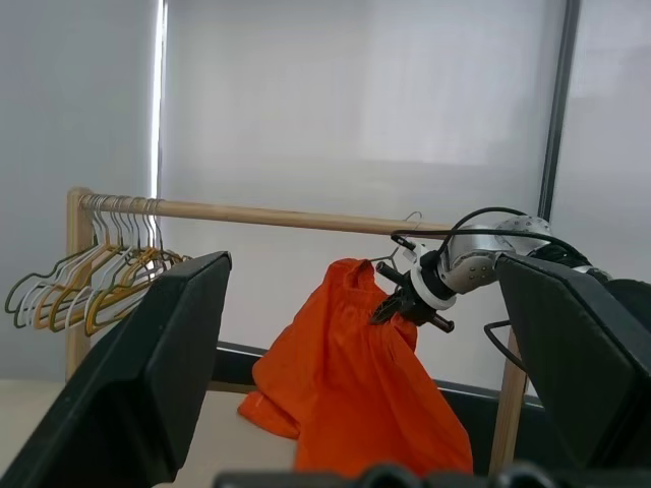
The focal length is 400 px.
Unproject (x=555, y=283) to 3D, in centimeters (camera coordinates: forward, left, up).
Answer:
(8.1, -4.7, -0.8)

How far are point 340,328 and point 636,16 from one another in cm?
108.6

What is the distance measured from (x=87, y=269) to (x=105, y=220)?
99 mm

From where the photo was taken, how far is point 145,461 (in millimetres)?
72

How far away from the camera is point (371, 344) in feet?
1.94

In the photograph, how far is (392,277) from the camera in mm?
553

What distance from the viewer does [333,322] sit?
645 mm

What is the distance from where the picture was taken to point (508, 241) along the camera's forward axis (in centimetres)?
41.3

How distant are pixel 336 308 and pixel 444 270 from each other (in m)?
0.23

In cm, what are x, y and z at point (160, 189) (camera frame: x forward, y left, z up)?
(121.1, 49.4, 16.4)

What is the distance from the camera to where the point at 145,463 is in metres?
0.07

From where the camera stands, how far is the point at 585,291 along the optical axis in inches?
2.98

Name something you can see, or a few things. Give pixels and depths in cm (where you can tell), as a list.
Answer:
- spare hangers [93,290]
- wooden rail [276,216]: 74.4 cm

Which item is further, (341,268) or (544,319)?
(341,268)

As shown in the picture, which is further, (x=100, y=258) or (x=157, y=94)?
(x=157, y=94)

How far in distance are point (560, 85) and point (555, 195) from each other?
28.5 centimetres

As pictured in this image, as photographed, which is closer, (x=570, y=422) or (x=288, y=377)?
(x=570, y=422)

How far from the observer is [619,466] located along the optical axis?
65mm
